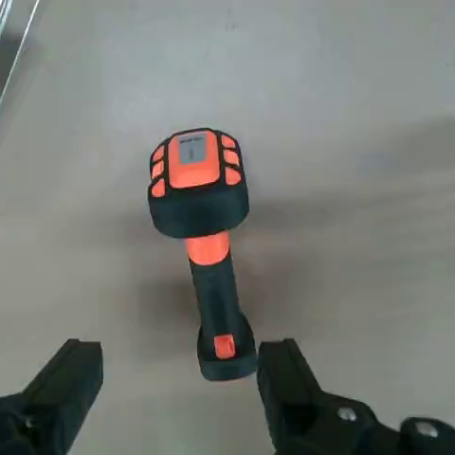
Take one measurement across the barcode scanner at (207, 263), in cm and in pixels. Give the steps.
Real size ~ 20.1 cm
Edges: (188, 130), (224, 380)
Size in the image = sqrt((224 - 188)**2 + (380 - 130)**2) = 253 px
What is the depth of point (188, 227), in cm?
24.0
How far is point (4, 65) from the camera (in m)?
0.30
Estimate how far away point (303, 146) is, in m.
0.31
